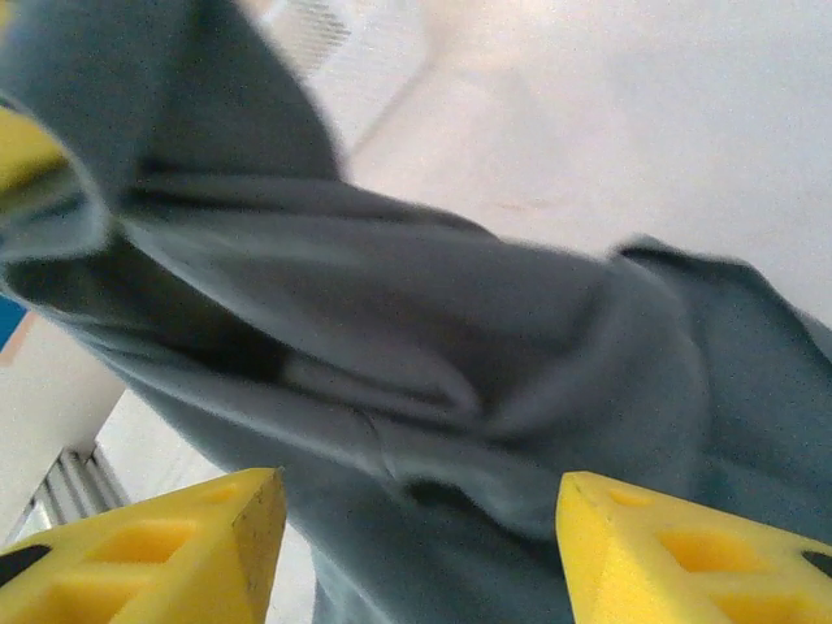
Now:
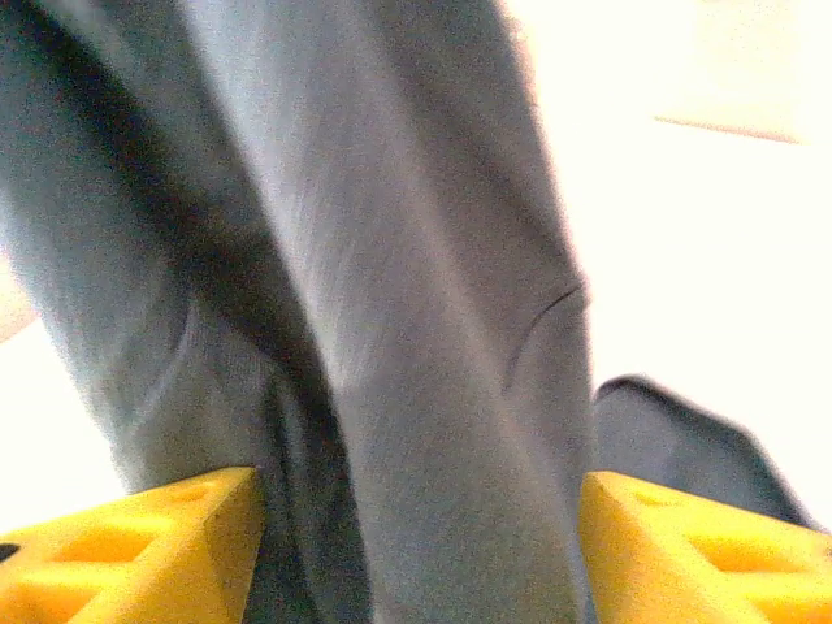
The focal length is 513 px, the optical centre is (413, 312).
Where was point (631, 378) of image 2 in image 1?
[631, 248]
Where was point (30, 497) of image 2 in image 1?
hidden
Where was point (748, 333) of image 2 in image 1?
[750, 158]
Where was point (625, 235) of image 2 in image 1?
[610, 96]
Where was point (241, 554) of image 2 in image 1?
on the gripper
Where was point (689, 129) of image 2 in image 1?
out of view
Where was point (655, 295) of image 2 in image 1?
[649, 151]
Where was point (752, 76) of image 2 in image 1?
out of view
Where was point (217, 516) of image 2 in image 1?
on the gripper
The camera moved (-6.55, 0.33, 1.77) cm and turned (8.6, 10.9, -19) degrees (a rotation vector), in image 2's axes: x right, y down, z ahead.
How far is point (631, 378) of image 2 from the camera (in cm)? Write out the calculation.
Match in image 1: (631, 248)
Lens distortion: small
With the camera's turn undone = (631, 248) rotated by (-8.6, -10.9, 19) degrees = (521, 380)
Parallax in x = 521 - 631 = -110 px
Pixels from centre = 521 - 413 = 108 px
Depth = (focal length * move right - pixels from centre * move ahead) / parallax = (513 * (-6.55) - 108 * 1.77) / (-110) = (-3360.15 - 191.16) / (-110) = -3551.31 / (-110) = 32.3 cm
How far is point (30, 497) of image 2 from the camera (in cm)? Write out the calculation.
Match in image 1: hidden, so can't triangulate
Estimated depth: about 38.9 cm
